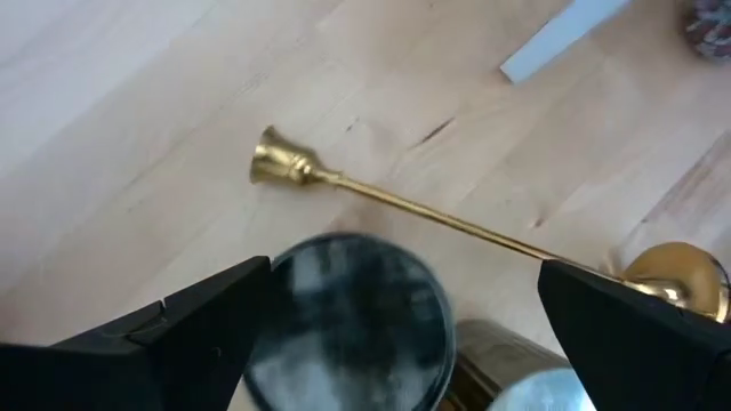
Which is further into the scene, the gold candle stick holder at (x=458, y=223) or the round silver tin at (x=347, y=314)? The gold candle stick holder.
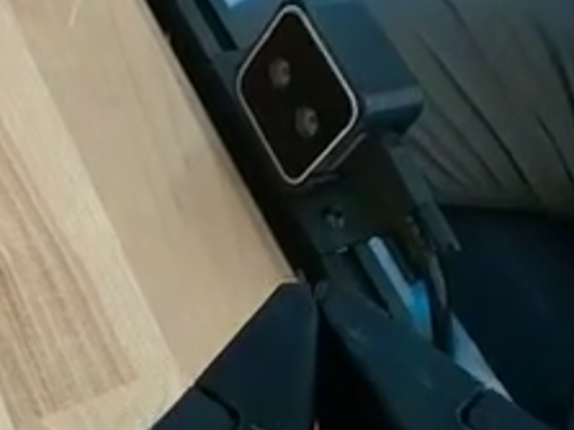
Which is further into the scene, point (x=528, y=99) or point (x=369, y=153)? Point (x=528, y=99).
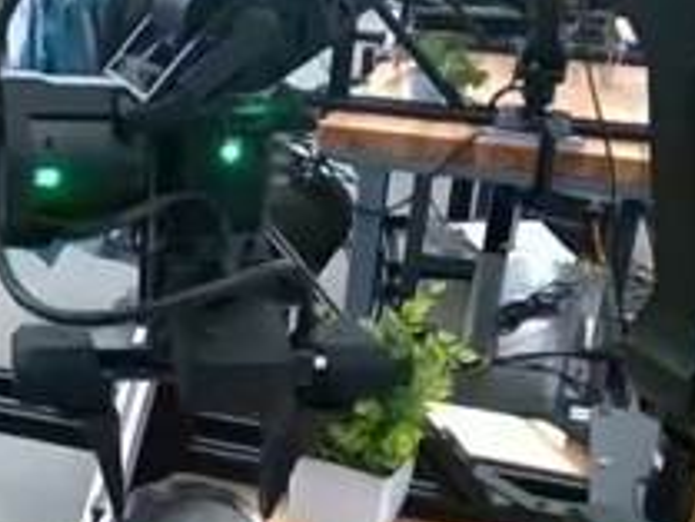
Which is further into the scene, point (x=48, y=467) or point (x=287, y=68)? Point (x=48, y=467).
